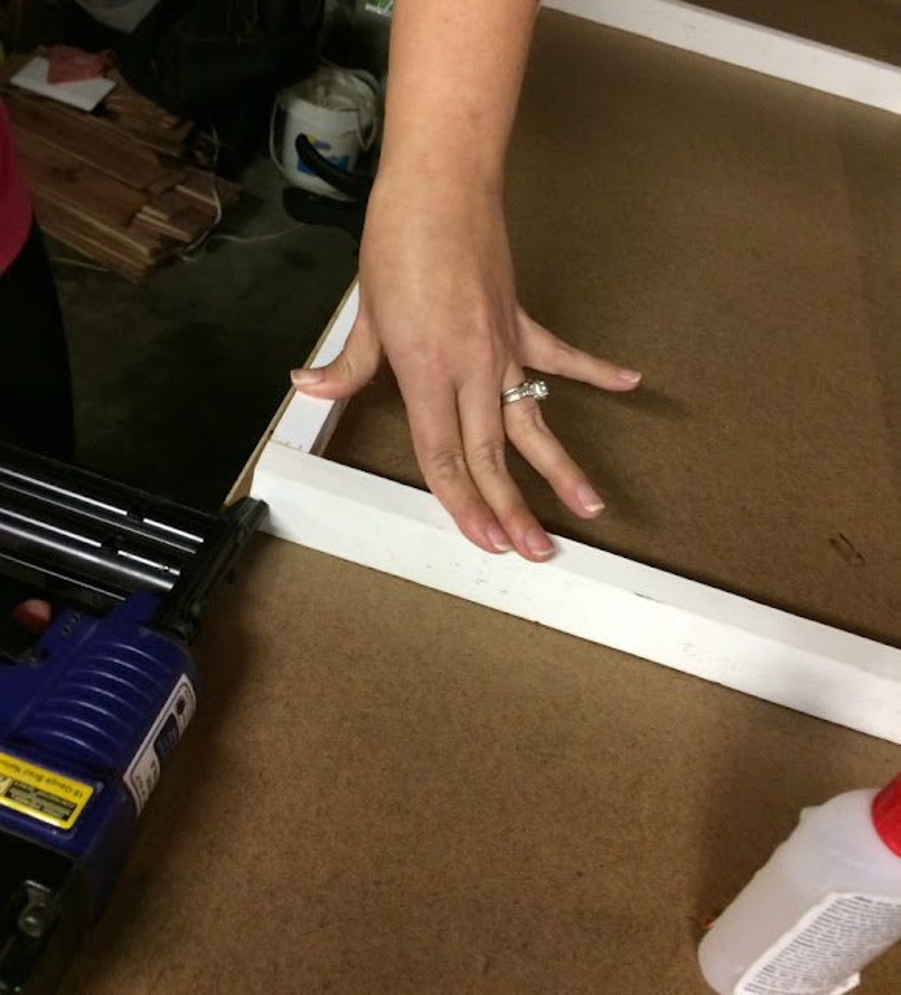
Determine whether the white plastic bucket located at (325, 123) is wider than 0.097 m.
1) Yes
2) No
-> 1
